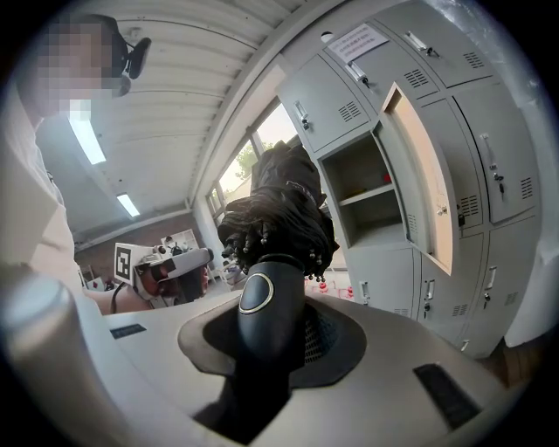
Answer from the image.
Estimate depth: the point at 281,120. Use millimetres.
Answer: The depth is 1418 mm.
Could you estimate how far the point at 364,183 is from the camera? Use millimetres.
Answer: Looks like 748 mm.
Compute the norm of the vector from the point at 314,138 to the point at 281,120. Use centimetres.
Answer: They're about 131.2 cm apart.
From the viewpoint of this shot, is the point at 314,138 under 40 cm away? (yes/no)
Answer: no
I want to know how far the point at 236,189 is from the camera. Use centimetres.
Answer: Its depth is about 253.0 cm.
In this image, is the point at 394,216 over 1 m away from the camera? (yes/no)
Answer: no
